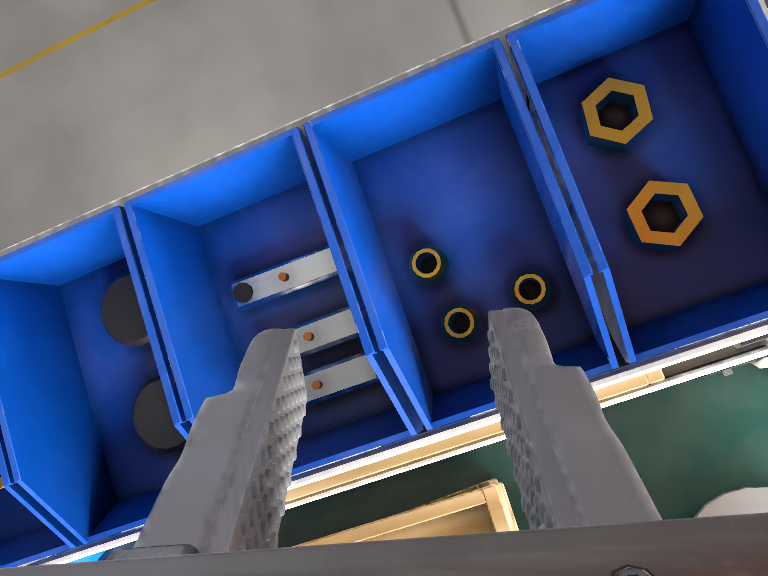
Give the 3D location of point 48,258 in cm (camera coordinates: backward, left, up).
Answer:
(-38.2, 18.9, 1.7)

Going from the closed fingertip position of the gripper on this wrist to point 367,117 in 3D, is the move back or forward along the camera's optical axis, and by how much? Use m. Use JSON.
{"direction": "forward", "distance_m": 0.178}

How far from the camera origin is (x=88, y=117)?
1.93 metres

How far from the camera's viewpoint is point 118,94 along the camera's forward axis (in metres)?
1.91

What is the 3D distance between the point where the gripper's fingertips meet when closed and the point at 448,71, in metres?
0.20

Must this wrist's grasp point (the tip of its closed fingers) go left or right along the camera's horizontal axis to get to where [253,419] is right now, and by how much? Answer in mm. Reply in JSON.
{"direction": "left", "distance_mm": 27}

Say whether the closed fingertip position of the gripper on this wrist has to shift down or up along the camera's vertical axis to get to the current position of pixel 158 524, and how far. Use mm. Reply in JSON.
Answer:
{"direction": "down", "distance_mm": 19}

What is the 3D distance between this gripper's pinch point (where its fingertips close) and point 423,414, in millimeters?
179

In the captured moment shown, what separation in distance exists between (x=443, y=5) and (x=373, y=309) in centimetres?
155.1

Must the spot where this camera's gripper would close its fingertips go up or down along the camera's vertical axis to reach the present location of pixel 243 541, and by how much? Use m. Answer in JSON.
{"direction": "down", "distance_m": 0.022}

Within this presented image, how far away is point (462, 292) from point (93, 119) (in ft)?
6.01

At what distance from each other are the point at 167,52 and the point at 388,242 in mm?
1747

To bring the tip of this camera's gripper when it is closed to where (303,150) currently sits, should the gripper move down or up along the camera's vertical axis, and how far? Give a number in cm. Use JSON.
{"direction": "up", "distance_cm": 8.3}

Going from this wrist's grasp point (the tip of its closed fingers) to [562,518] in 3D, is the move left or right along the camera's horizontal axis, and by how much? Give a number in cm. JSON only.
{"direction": "right", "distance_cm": 2.2}

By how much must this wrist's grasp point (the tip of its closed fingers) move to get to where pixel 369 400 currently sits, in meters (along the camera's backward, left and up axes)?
(-0.220, 0.011, -0.047)

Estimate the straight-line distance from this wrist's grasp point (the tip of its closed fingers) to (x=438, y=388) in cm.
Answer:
21.7

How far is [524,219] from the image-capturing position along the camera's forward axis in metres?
0.37

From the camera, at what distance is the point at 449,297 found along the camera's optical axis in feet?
1.24

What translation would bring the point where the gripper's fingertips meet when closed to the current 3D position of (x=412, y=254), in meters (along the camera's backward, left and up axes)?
(-0.207, -0.013, 0.034)

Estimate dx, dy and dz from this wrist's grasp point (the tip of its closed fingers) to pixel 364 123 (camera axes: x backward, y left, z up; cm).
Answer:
(-18.4, 1.3, 10.0)
